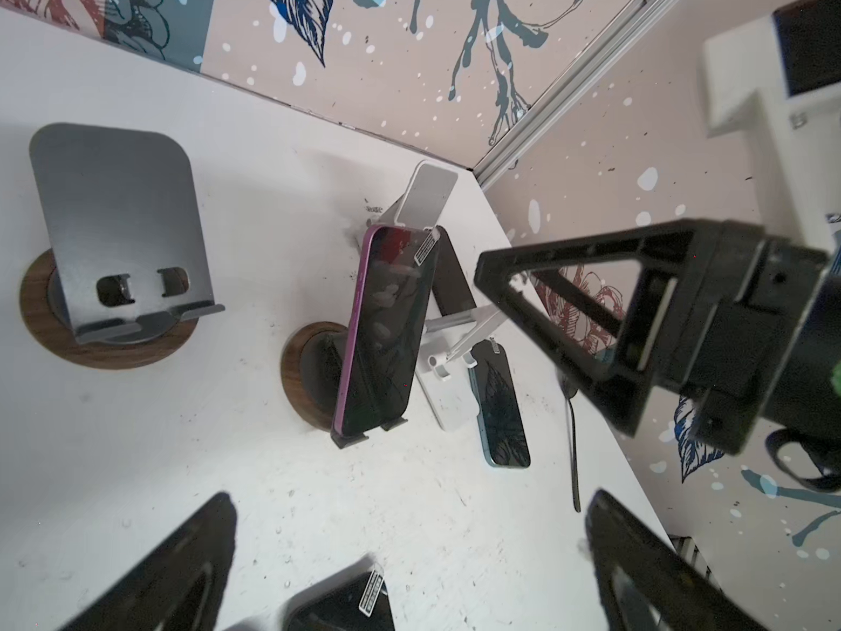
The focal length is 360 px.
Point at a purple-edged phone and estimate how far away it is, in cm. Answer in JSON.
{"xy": [398, 256], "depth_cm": 25.2}
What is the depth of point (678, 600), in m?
0.063
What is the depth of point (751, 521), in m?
0.536
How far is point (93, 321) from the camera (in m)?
0.185
